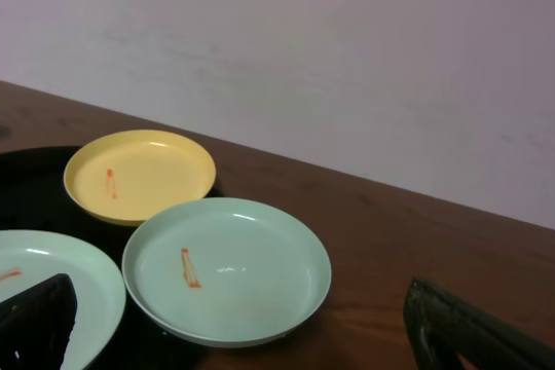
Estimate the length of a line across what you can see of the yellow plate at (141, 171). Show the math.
Actual span ~ 17.7 cm
Edge pixels: (74, 200), (201, 147)
Span in the image = sqrt((201 - 74)**2 + (200 - 147)**2) = 138 px
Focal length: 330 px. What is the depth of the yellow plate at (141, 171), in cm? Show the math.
Depth = focal length * actual span / span in the image = 330 * 17.7 / 138 = 42.3 cm
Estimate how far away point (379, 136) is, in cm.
56.0
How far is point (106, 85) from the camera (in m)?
0.66
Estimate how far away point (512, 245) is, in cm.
48.3
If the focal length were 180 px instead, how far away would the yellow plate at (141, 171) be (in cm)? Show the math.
Depth = focal length * actual span / span in the image = 180 * 17.7 / 138 = 23.1 cm
